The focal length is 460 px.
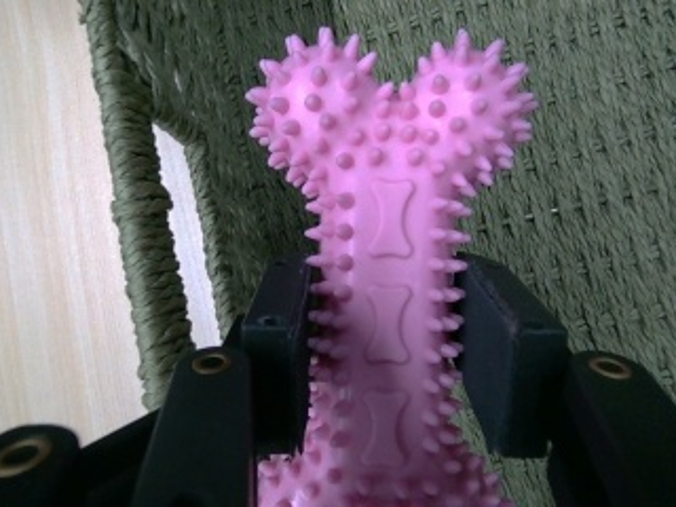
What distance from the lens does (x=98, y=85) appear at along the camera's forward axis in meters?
0.105

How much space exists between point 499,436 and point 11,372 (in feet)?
0.842

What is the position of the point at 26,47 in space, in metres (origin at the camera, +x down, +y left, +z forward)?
(-0.113, 0.172, 0.250)

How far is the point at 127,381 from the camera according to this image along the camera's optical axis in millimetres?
226

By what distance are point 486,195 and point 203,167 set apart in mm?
123

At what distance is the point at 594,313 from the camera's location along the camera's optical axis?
0.194 metres

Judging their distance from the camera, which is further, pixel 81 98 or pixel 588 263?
pixel 81 98

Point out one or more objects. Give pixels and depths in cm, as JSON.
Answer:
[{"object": "pink spiked rubber dog bone", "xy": [387, 212], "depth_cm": 7.5}]

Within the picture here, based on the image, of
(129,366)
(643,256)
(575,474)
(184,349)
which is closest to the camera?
(575,474)

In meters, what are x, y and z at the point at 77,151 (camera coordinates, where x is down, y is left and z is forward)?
(-0.054, 0.137, 0.240)

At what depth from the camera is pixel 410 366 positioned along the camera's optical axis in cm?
7.5

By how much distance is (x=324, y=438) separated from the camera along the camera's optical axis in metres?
0.077

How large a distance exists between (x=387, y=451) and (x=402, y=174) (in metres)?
0.045

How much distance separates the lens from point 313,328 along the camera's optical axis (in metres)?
0.081

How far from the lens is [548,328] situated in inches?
2.61

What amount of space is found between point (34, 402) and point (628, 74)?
32.3 centimetres

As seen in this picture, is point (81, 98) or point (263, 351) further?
point (81, 98)

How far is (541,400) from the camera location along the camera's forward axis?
69 mm
